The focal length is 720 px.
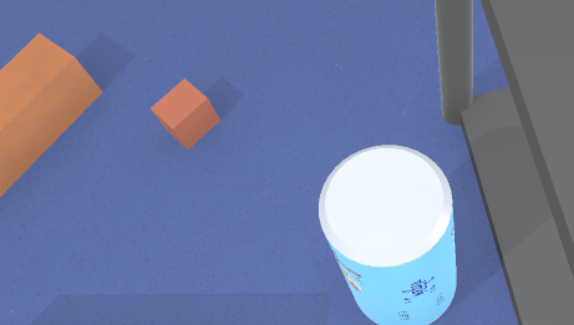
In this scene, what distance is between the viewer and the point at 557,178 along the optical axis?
0.831ft

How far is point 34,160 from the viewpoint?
22.13 inches

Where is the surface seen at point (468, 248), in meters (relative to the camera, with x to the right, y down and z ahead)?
(0.116, 0.055, 0.452)

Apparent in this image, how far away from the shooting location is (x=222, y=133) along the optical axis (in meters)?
0.54

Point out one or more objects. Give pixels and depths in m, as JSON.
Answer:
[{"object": "can", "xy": [392, 234], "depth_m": 0.337}, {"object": "block", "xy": [10, 122], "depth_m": 0.527}]

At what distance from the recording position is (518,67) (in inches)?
10.97

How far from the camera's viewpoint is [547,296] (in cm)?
40.9

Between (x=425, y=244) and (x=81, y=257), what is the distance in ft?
0.91

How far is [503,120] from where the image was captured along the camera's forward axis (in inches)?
18.52

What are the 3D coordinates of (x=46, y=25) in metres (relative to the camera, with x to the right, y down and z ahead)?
(-0.203, -0.116, 0.630)

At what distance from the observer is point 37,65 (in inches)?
21.50

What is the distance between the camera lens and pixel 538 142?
0.26 m
